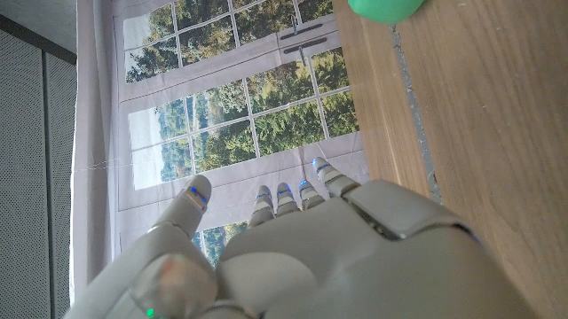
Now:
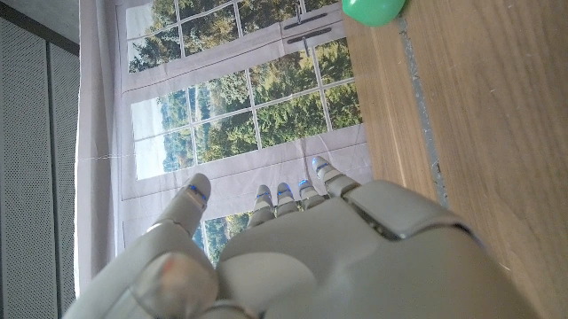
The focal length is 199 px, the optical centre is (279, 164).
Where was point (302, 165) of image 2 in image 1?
[300, 173]
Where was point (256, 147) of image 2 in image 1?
[254, 156]
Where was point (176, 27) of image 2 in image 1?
[173, 38]
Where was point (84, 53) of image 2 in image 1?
[81, 63]
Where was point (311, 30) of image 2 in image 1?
[308, 40]
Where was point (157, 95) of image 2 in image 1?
[155, 105]
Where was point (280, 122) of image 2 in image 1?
[277, 131]
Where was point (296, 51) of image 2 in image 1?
[293, 61]
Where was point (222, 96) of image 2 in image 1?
[219, 105]
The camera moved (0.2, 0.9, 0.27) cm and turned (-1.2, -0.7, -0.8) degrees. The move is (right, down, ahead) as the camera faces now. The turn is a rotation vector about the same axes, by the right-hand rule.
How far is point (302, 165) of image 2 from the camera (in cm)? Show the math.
Same point in image 1: (300, 173)
Lens distortion: small
With the camera's turn undone = (300, 173) rotated by (1.2, 0.7, 0.8) degrees = (302, 169)
Parallax in y = 169 - 165 = 4 px, too small to triangulate
Depth by eye: about 53.2 cm
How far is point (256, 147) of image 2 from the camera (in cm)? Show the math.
Same point in image 1: (254, 156)
Lens distortion: small
With the camera's turn undone = (254, 156) rotated by (1.2, 0.7, 0.8) degrees = (257, 152)
Parallax in y = 152 - 147 = 5 px, too small to triangulate
Depth by eye: about 55.7 cm
